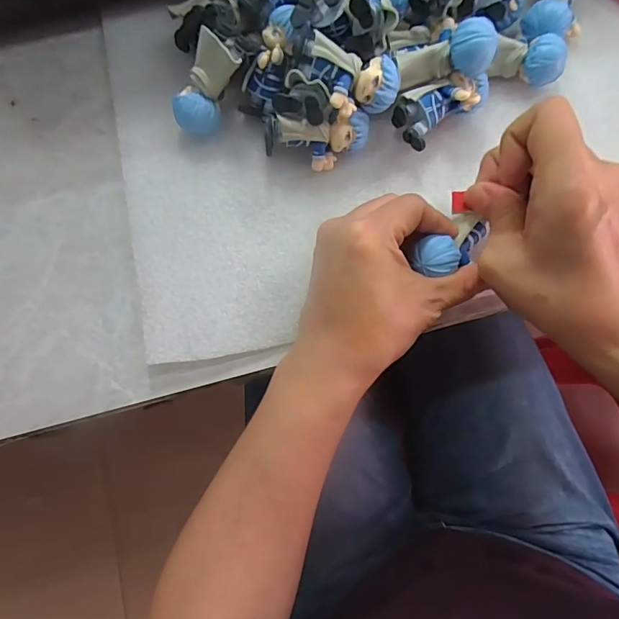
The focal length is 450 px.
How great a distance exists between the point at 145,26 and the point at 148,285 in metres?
0.183

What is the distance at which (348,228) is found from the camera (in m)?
0.209

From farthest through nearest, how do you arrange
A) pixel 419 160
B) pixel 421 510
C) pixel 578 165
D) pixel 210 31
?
1. pixel 421 510
2. pixel 419 160
3. pixel 210 31
4. pixel 578 165

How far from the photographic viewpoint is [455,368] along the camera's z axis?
1.409 ft

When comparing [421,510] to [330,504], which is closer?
[330,504]

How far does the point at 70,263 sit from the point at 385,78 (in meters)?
0.214

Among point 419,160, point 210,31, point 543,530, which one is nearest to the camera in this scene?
point 210,31

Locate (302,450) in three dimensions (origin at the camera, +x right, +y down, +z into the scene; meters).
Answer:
(-0.003, 0.069, 0.220)

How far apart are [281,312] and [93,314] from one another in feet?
0.365

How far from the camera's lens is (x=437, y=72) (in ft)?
0.891

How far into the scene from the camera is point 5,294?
0.887 feet

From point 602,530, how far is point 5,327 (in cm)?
49.7

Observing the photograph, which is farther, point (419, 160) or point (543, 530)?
point (543, 530)

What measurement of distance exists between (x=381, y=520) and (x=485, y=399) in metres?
0.142

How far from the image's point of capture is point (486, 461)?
410 mm

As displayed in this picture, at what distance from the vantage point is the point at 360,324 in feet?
0.693

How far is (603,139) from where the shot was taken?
0.298 metres

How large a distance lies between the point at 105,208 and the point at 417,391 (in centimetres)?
32.6

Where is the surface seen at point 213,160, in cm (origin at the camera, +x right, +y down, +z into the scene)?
(-6.1, -9.5, 28.8)

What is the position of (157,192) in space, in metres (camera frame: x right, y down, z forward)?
(-0.094, -0.072, 0.278)

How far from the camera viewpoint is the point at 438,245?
24.1cm

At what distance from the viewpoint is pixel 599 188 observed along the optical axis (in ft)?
0.622

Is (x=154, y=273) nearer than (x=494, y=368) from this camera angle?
Yes
